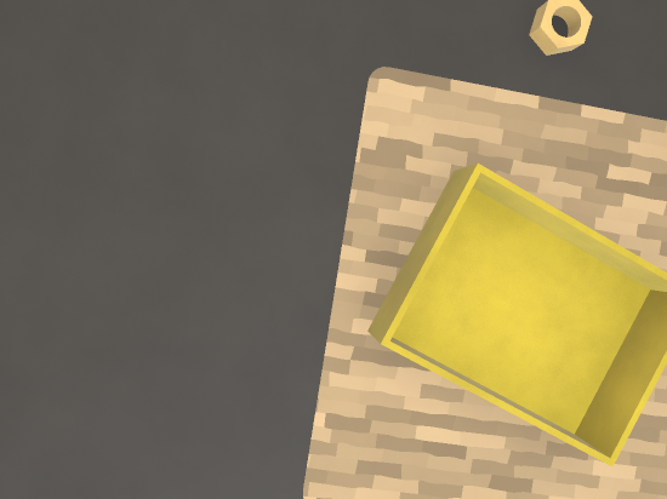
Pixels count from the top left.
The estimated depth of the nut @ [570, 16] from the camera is 0.401 meters.
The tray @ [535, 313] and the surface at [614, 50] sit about 0.192 meters from each other.
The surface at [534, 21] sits 0.405 meters from the camera.
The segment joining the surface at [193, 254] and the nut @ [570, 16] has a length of 0.299 meters.
